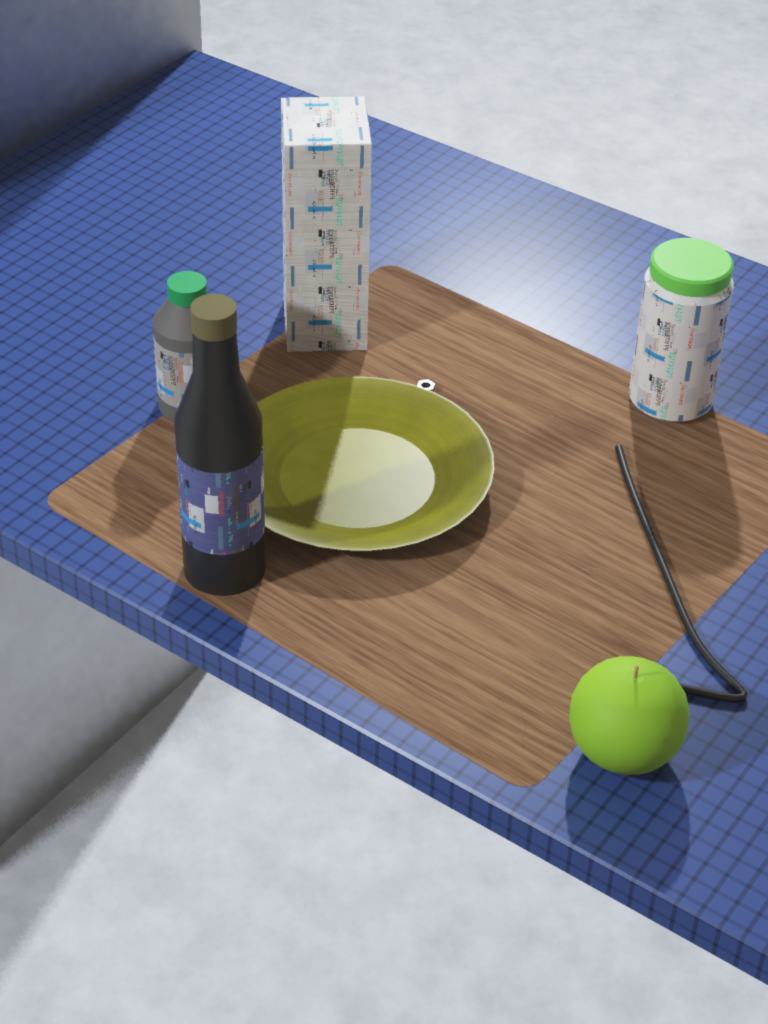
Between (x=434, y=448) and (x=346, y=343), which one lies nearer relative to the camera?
(x=434, y=448)

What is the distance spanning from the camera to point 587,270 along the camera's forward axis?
1681mm

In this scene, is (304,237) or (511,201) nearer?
(304,237)

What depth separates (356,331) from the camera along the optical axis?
1.568 metres

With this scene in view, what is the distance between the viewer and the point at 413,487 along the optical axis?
4.735 ft

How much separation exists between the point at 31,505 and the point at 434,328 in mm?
391

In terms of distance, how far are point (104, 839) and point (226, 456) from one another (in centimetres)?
115.1

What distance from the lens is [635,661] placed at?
121.6cm

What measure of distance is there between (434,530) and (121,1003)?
983 millimetres

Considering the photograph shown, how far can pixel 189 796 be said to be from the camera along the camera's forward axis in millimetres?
2362

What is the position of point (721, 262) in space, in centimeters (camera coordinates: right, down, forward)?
(25.9, -19.2, 144.6)

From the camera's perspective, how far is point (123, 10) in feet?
6.094

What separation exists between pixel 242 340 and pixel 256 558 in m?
0.302

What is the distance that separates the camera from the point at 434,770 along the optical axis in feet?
4.054

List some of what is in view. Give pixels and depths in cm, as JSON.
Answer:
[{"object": "jar", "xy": [681, 329], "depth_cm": 145.2}, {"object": "box", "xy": [326, 222], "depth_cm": 149.6}]

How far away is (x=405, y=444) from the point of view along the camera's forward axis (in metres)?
1.482

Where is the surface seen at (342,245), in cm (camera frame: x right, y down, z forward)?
(-3.3, -21.4, 151.1)

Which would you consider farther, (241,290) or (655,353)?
(241,290)
